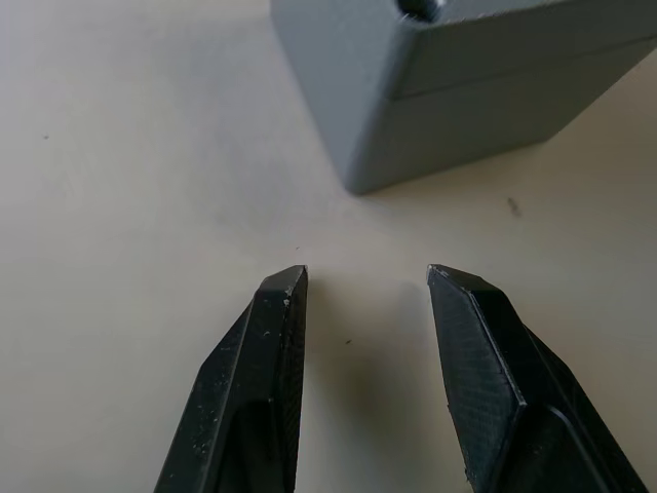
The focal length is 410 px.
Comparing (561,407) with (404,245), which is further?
(404,245)

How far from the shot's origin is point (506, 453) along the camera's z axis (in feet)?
0.199

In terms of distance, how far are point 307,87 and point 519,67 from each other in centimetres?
5.6

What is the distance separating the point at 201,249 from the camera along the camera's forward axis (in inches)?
4.01

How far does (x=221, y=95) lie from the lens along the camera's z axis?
119mm

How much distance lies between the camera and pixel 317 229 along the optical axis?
109 mm

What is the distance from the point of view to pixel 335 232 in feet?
0.359

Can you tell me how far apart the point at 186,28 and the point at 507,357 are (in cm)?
13.0

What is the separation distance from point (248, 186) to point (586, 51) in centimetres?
8.3

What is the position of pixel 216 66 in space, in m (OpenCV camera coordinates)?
(-0.034, -0.054, 0.123)

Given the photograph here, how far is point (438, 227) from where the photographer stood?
0.114m

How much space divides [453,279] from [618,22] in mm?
57

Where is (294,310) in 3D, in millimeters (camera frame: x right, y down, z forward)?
(-7, 13, 78)

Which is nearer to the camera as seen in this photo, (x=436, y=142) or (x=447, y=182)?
(x=436, y=142)

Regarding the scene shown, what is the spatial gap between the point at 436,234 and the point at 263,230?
0.156 ft

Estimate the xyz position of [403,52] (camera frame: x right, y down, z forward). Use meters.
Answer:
(0.012, -0.030, 0.064)

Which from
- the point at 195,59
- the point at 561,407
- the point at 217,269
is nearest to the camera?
the point at 561,407

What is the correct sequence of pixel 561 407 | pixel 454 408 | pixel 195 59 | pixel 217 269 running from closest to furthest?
1. pixel 561 407
2. pixel 454 408
3. pixel 217 269
4. pixel 195 59

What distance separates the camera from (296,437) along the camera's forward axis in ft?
0.238

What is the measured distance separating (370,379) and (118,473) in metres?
0.057

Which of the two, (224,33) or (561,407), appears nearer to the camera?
(561,407)

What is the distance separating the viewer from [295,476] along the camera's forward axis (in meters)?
0.073

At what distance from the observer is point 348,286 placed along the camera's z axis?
105 millimetres
